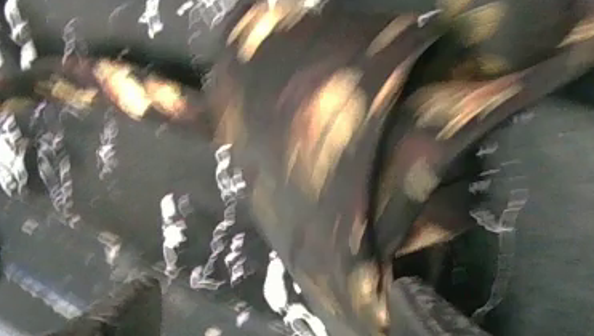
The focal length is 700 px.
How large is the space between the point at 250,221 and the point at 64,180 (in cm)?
13.2

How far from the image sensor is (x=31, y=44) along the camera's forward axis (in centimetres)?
35.1

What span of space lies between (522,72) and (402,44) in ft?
0.113

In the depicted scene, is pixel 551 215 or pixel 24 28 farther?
pixel 24 28

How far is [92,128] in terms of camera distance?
1.140 feet

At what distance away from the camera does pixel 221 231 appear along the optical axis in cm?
31.8

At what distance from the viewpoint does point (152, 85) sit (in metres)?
0.302

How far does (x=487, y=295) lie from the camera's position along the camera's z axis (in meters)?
0.244

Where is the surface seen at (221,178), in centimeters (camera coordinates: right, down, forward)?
(-3.3, 0.5, 30.4)

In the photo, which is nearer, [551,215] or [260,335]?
[551,215]

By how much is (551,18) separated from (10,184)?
335 millimetres

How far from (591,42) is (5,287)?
421 mm

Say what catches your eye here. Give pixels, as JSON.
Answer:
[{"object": "tie", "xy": [349, 122]}]

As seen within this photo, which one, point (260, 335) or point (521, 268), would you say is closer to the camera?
point (521, 268)

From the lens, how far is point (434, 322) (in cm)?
11.0

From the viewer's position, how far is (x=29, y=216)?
423 mm

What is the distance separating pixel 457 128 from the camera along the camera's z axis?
183mm

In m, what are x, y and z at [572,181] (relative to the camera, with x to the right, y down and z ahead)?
(0.084, 0.004, 0.211)
